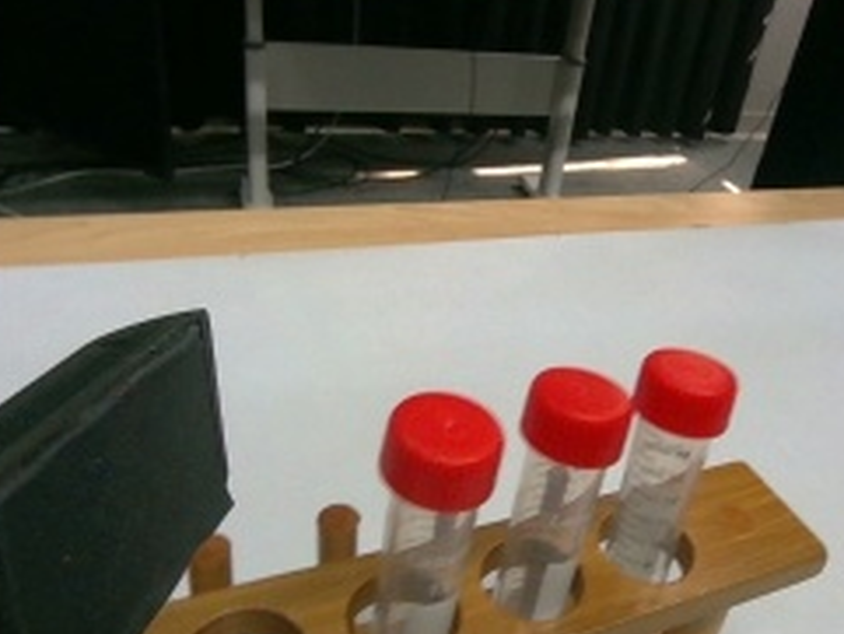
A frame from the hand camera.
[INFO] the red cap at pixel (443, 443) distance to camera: 12.8 centimeters.
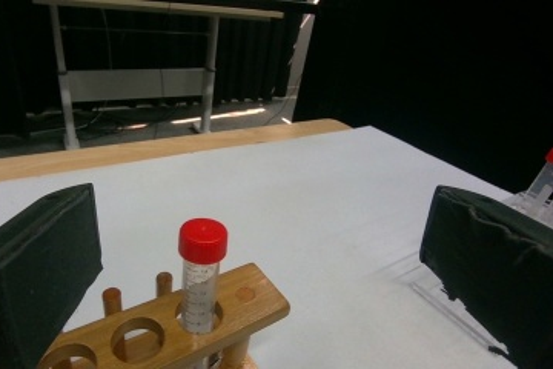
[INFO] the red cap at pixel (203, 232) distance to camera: 14.1 centimeters.
